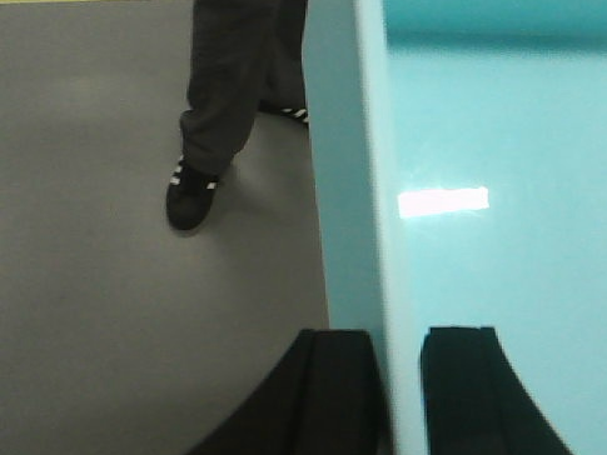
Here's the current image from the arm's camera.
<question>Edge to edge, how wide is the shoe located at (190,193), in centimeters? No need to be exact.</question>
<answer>10 centimeters</answer>
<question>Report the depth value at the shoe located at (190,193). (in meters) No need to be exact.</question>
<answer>1.39 meters</answer>
